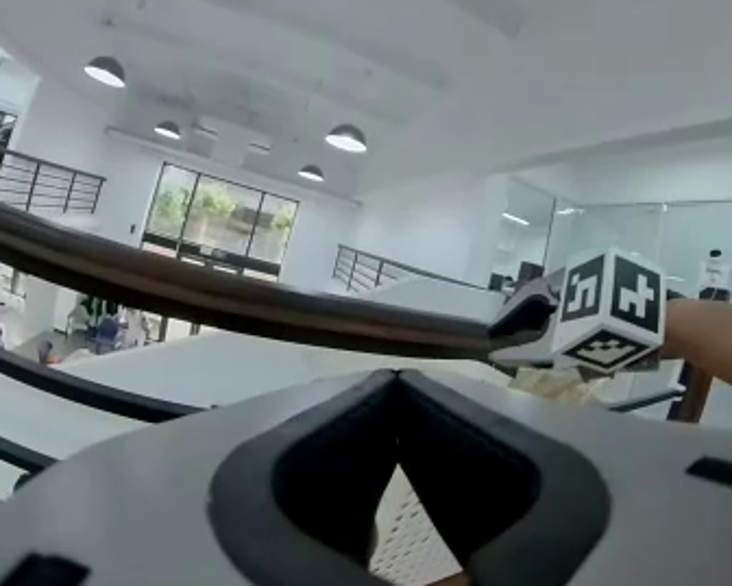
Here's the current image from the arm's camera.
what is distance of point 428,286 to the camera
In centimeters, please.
233.3
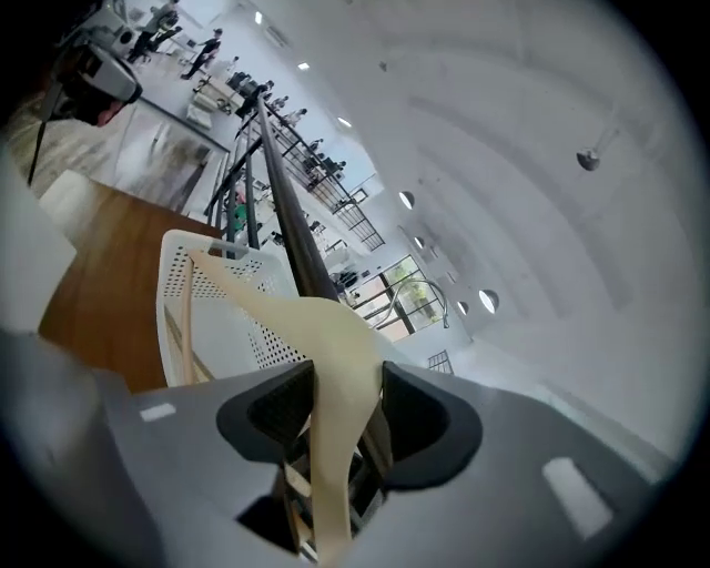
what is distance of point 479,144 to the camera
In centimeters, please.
208.8
